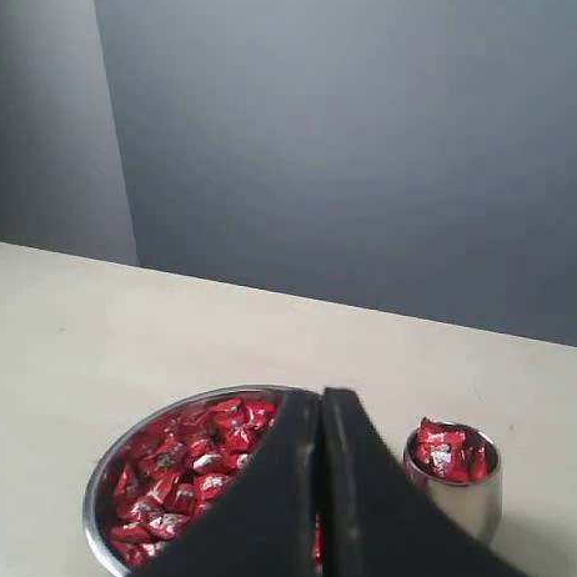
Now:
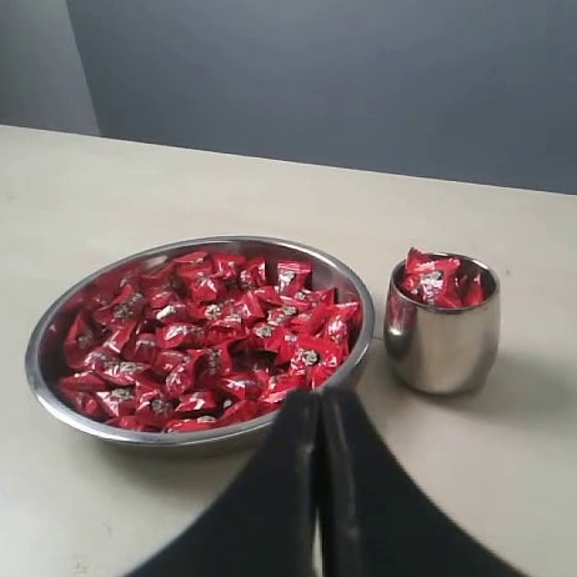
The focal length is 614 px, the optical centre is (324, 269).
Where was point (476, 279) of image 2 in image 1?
[481, 450]
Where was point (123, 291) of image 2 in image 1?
[166, 440]
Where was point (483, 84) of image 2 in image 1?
[491, 228]
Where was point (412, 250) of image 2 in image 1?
[425, 419]
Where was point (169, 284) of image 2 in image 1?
[205, 430]
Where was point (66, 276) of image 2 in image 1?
[112, 415]
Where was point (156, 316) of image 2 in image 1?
[193, 465]
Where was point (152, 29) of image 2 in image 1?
[193, 164]
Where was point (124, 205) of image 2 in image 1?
[164, 341]
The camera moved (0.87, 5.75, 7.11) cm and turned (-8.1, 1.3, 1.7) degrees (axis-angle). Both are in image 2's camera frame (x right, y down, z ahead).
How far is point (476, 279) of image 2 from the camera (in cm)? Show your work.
Match in image 1: (481, 450)
Lens distortion: small
Corrected for the turn = (481, 450) rotated by (8.1, -1.3, -1.7) degrees = (466, 354)
Disparity in y = 354 - 279 = 75 px
Pixels from centre = 354 - 269 = 85 px
Depth = (focal length · move down - pixels from centre · move ahead) / disparity = (614 · 5.75 - 85 · 7.11) / 75 = (3530.5 - 604.35) / 75 = 2926.15 / 75 = 39.0 cm
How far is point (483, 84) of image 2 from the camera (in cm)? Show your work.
Match in image 1: (491, 228)
Lens distortion: small
Corrected for the turn = (491, 228) rotated by (8.1, -1.3, -1.7) degrees = (477, 135)
Disparity in y = 135 - 84 = 51 px
Pixels from centre = 135 - 269 = -134 px
Depth = (focal length · move down - pixels from centre · move ahead) / disparity = (614 · 5.75 - (-134) · 7.11) / 51 = (3530.5 - (-952.74)) / 51 = 4483.24 / 51 = 87.9 cm
